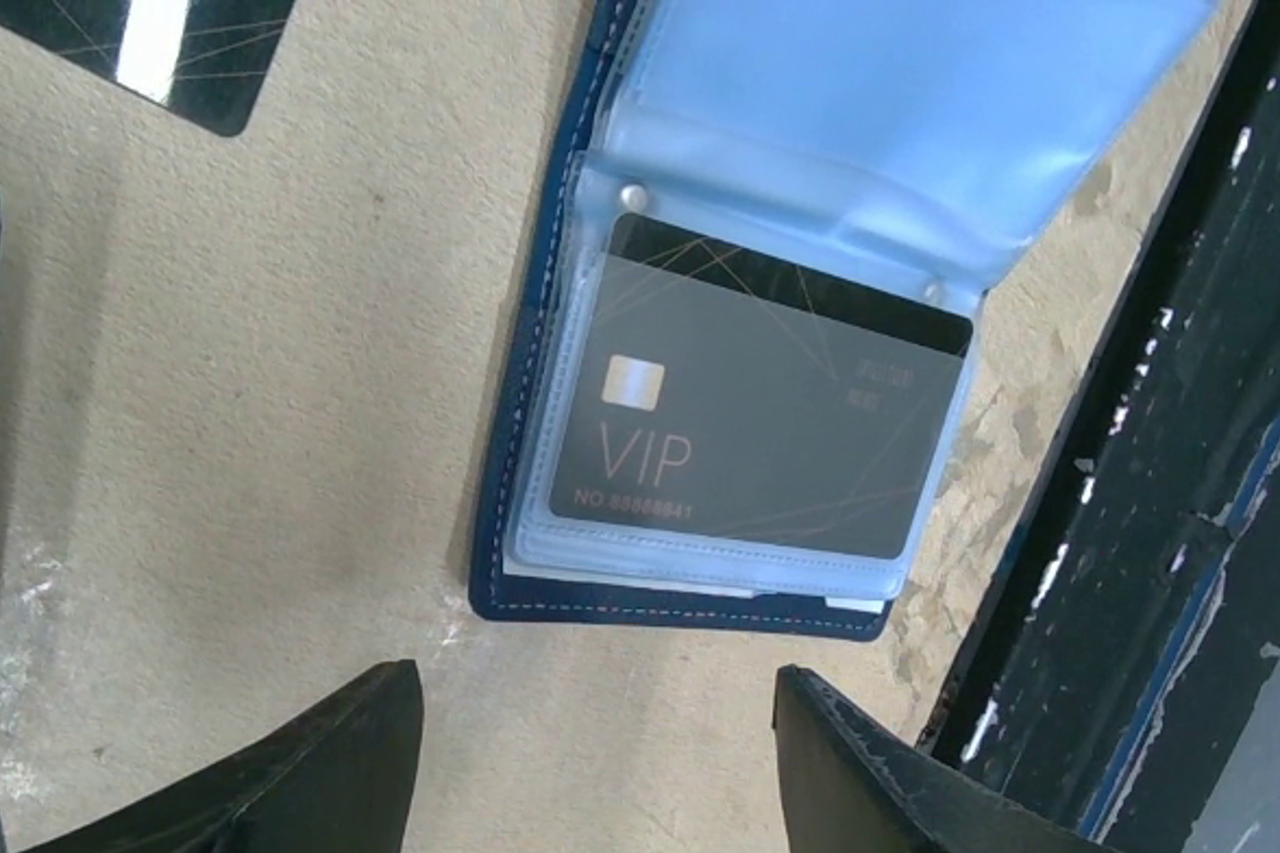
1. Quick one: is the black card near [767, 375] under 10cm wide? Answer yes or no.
Yes.
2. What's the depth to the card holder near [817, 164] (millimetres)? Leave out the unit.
168
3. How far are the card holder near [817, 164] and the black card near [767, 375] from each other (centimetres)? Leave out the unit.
3.9
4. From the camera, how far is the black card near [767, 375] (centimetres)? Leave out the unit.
17.8
